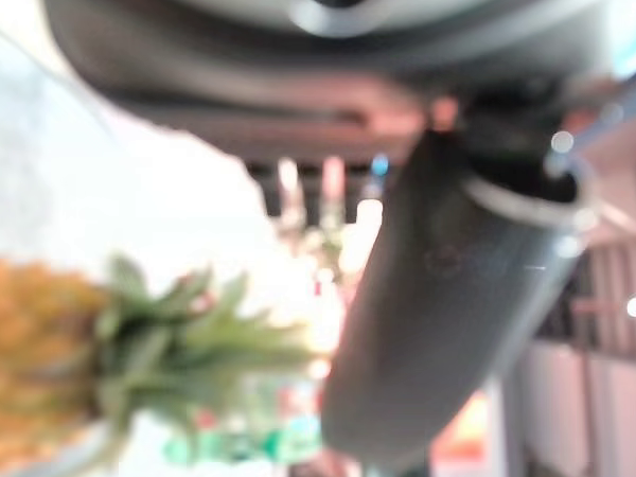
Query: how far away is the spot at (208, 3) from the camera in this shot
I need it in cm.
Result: Around 4.7cm
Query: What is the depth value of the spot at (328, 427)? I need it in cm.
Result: Around 10.9cm
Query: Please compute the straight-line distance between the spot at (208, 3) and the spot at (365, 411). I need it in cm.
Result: Around 9.7cm
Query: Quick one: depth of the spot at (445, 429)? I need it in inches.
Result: Around 3.7in
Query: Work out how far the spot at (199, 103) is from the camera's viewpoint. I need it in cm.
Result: Around 5.9cm
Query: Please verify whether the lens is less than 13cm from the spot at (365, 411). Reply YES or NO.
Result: YES
